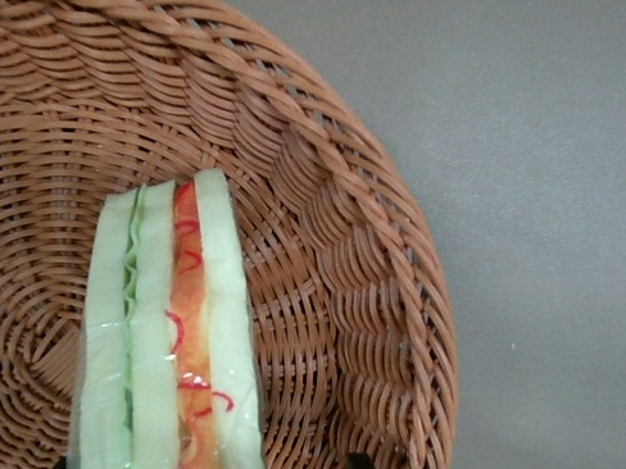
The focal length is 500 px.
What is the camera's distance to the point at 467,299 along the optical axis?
0.733 feet

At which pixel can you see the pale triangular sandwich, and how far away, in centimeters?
(173, 378), 12.7 centimeters

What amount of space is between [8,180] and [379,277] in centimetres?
15.2

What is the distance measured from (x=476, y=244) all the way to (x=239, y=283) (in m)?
0.121

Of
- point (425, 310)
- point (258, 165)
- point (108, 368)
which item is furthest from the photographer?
point (258, 165)

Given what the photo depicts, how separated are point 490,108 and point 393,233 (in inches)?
3.47

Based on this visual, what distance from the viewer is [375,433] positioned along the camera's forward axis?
7.12 inches

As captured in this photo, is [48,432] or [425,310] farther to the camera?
[48,432]

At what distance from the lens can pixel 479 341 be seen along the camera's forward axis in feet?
0.739

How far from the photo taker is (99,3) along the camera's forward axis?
16.1cm

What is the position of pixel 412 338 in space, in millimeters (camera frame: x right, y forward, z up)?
(33, 165, -35)

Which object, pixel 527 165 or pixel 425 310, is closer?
pixel 425 310

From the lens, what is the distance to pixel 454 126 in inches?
8.51

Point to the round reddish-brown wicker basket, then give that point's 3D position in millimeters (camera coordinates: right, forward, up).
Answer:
(359, 250), at (16, 177, -6)

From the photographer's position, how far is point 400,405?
172 mm

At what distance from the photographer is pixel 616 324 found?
8.95 inches

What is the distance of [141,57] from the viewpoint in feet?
0.576

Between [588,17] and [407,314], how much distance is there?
5.85 inches

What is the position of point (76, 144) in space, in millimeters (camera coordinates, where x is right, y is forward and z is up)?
(-93, 194, 36)
